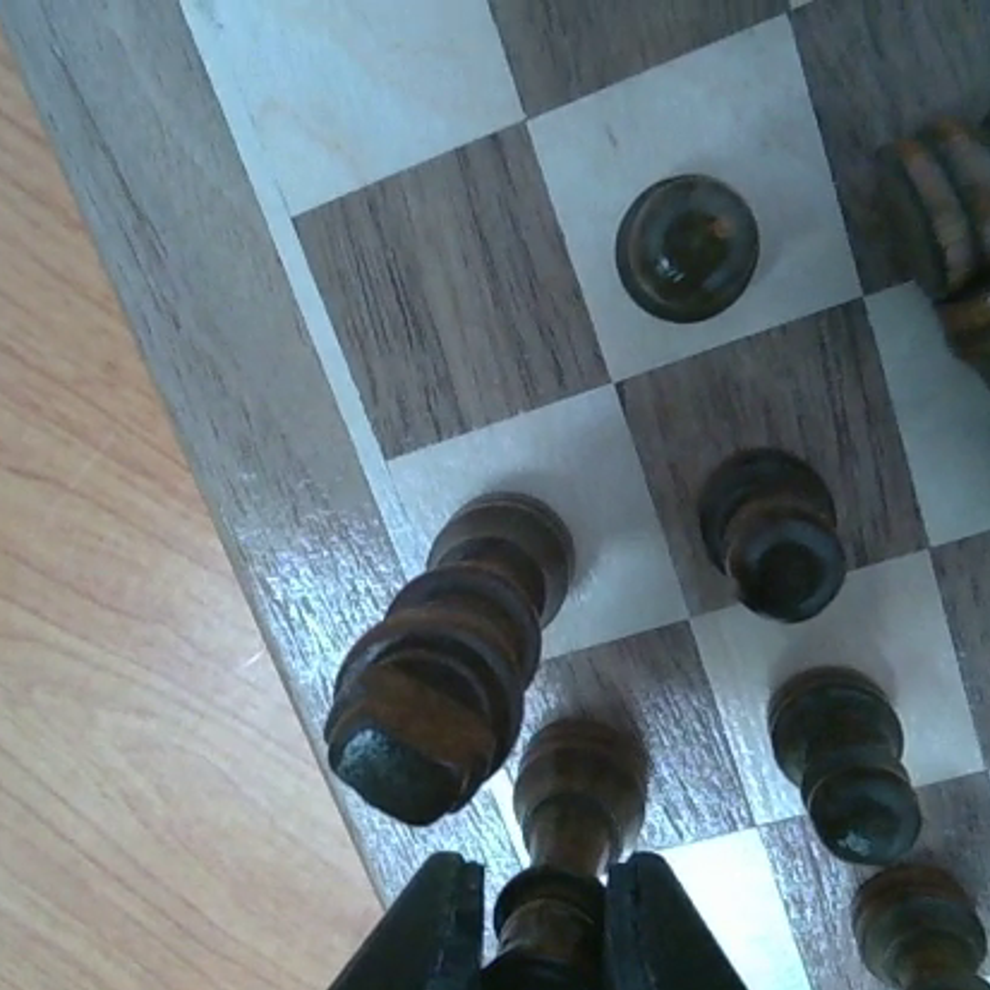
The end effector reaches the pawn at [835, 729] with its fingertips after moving three centimetres to the right, one centimetre up and two centimetres forward.
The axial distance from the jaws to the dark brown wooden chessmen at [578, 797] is two centimetres.
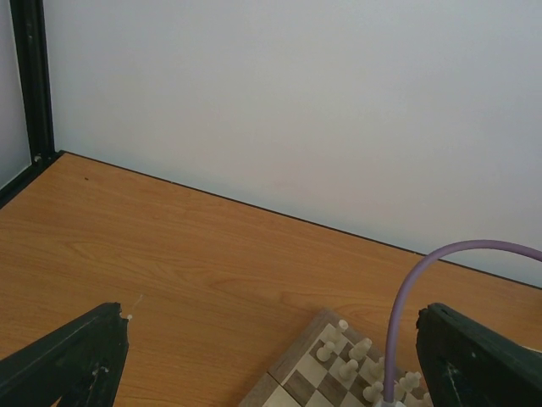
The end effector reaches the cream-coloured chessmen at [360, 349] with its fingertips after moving eleven centimetres to the right, twenty-seven centimetres down and twenty-three centimetres forward.
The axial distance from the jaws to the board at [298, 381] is nineteen centimetres.
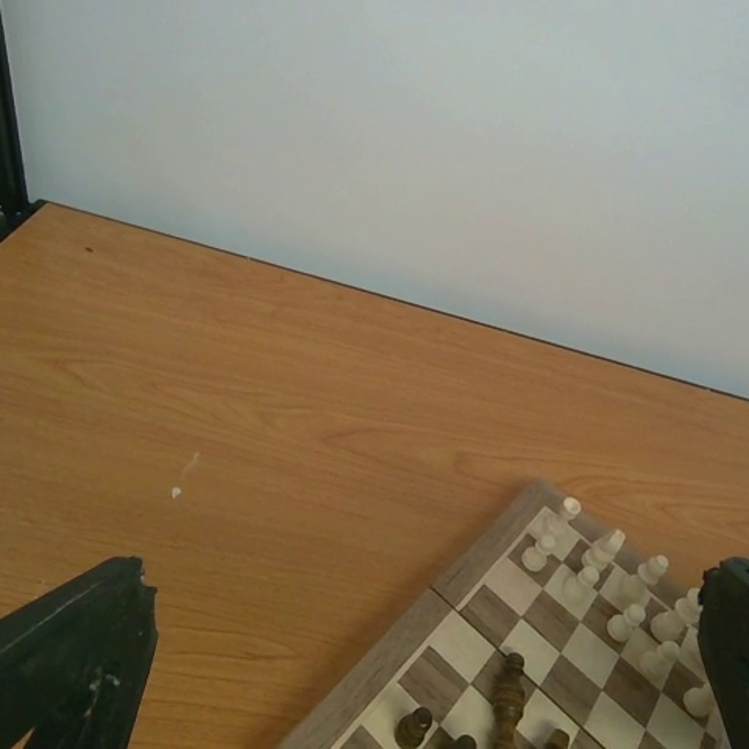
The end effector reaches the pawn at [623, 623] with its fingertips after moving thirteen centimetres to the right, twenty-four centimetres down and twenty-two centimetres forward.
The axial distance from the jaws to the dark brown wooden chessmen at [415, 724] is thirteen centimetres.
